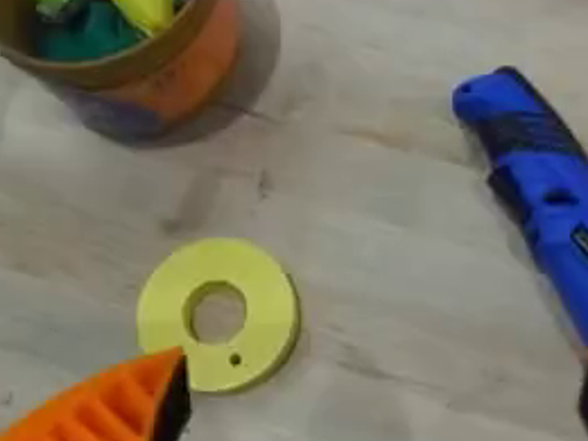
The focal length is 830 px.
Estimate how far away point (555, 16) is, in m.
0.506
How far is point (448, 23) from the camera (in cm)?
51.2
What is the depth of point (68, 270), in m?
0.494
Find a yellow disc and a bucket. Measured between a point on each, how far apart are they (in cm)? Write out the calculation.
Yellow disc: at (220, 261), depth ≈ 46.9 cm
Bucket: at (134, 91), depth ≈ 44.1 cm
Offset across the image ≈ 9.7 cm
Depth offset = 46.9 − 44.1 = 2.8 cm
Distance = √(offset across the image² + depth offset²) = √(9.7² + 2.8²) = 10.1 cm
